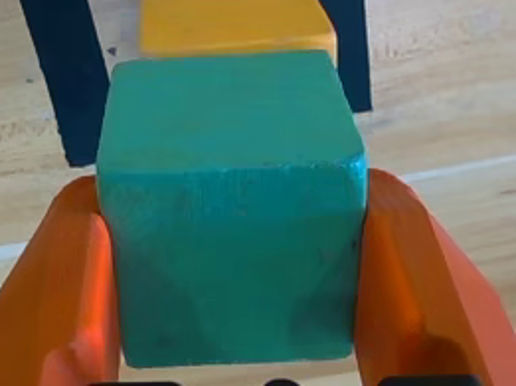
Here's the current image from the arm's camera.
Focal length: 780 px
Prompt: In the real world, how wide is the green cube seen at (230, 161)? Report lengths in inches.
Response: Probably around 1.7 inches.

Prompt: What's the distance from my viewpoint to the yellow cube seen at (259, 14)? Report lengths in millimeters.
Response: Depth: 171 millimeters.

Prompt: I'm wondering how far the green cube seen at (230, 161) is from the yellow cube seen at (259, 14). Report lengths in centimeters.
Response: About 5.8 centimeters, straight-line.

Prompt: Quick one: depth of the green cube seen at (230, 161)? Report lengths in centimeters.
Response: 12.4 centimeters.

